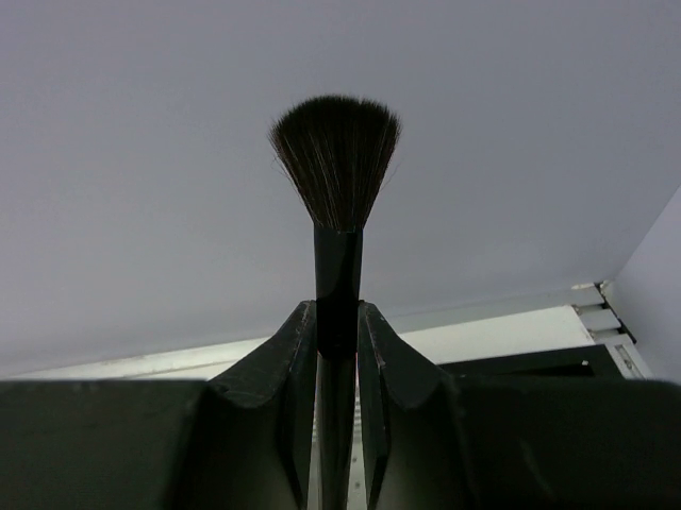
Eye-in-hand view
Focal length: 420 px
Prompt: Camera distance of pixel (488, 219)?
[a] 35.2 cm
[b] 72.7 cm
Response: a

Prompt: For this image, is pixel (304, 22) less than 10 cm away from the camera?
[a] No
[b] Yes
Response: a

Prompt: Now find how far the black brush located at (334, 159) is from the black organizer box located at (512, 366).
[a] 18.6 cm
[b] 31.5 cm
Response: a

Prompt: distance pixel (55, 244) and pixel (652, 89)
[a] 21.7 cm
[b] 87.3 cm
[c] 43.5 cm
Response: c

Prompt: Where along the depth axis is the black brush located at (334, 159), counting from the camera?
[a] 2.4 cm
[b] 10.9 cm
[c] 5.1 cm
Response: b

Prompt: I'd like to know which is nearer the camera: pixel (644, 171) or the black organizer box located at (512, 366).
[a] pixel (644, 171)
[b] the black organizer box located at (512, 366)
Response: b

Prompt: How far from the camera would you say pixel (140, 125) is?
[a] 24.8 cm
[b] 49.8 cm
[c] 12.4 cm
Response: a

